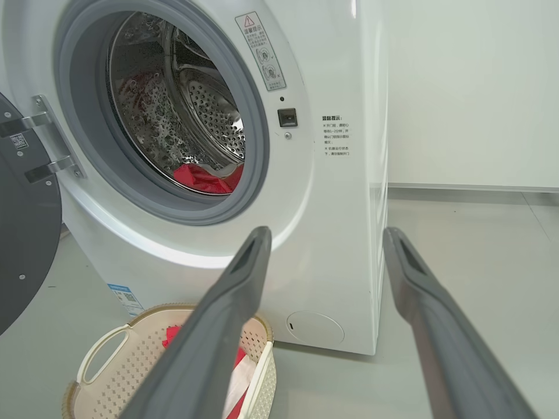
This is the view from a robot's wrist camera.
depth to point (180, 87) = 785 mm
which farther point (267, 315) or point (418, 141) = point (418, 141)
z offset point (205, 272) from point (311, 186) = 156 mm
closer: point (474, 344) or point (407, 67) = point (474, 344)
line length point (418, 141) to point (205, 272) = 715 mm
Euclidean distance point (407, 67) to point (267, 315) = 723 mm
measured distance point (311, 186) to point (474, 344) = 306 mm
